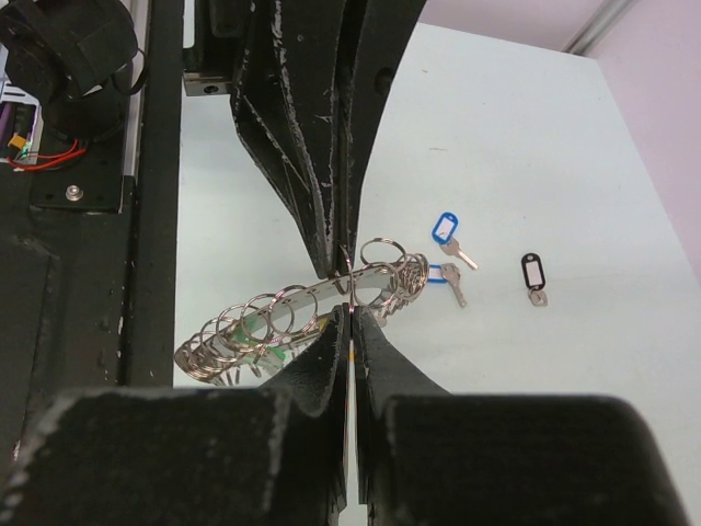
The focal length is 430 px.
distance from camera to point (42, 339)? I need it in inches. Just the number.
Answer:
13.4
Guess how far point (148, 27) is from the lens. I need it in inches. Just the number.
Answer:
19.8
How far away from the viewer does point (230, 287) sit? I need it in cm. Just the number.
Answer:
40.6
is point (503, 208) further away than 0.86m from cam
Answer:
Nope.
